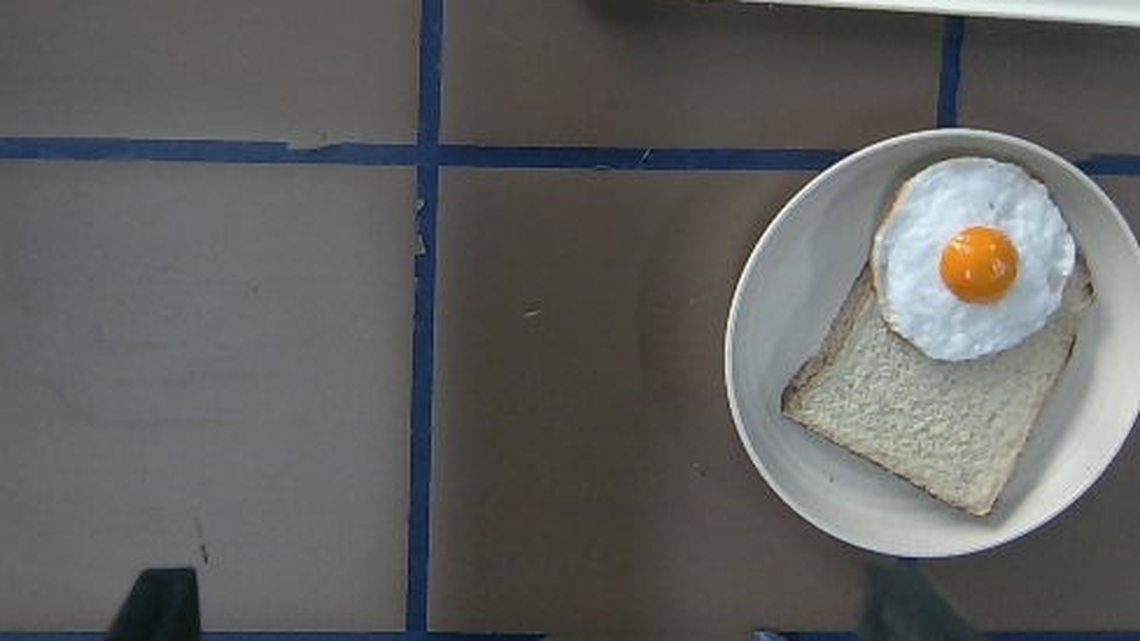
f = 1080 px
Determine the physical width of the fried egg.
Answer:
0.089 m
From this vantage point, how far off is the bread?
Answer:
0.499 m
